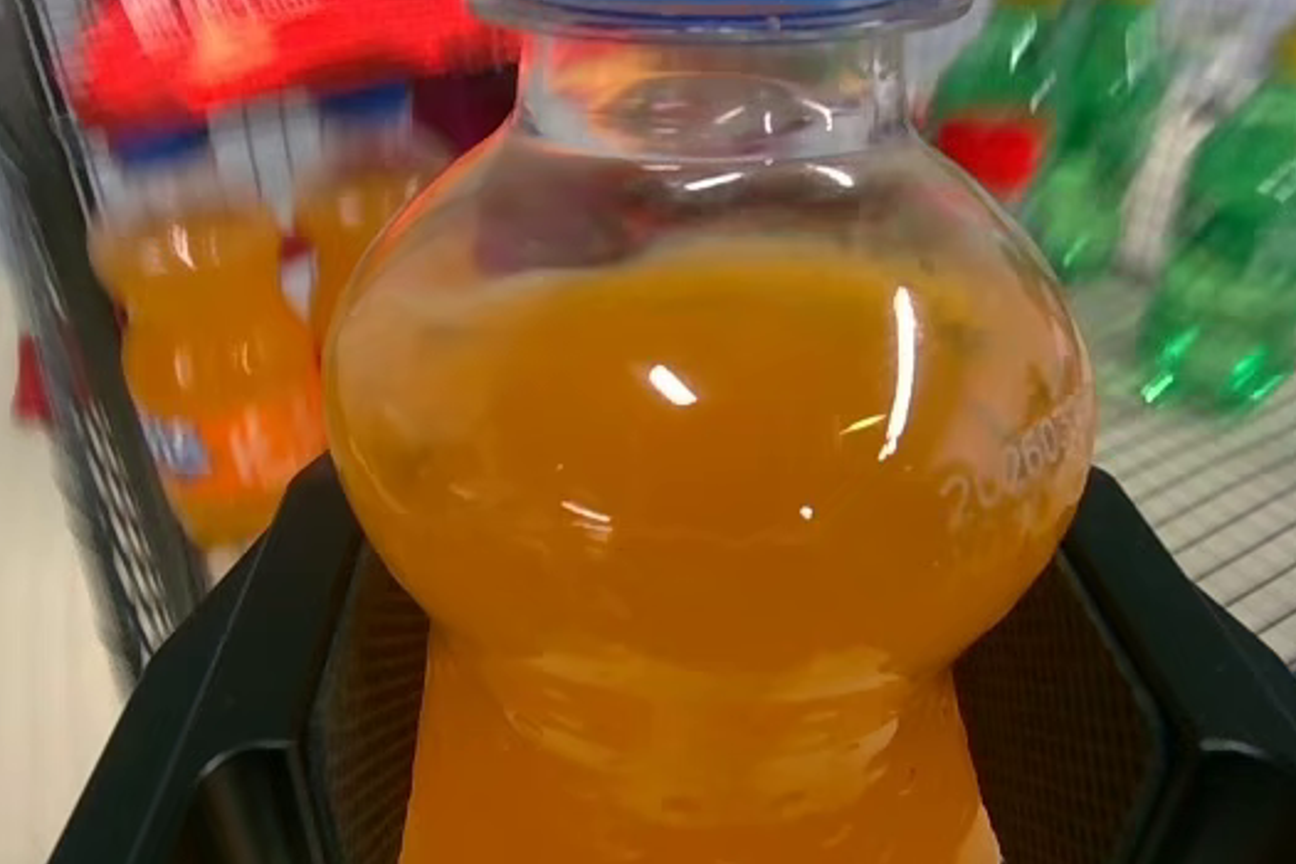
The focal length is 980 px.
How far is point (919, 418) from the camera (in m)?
0.062
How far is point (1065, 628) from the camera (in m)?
0.068
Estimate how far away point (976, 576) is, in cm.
6.5
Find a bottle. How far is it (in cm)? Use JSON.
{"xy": [722, 559], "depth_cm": 6.2}
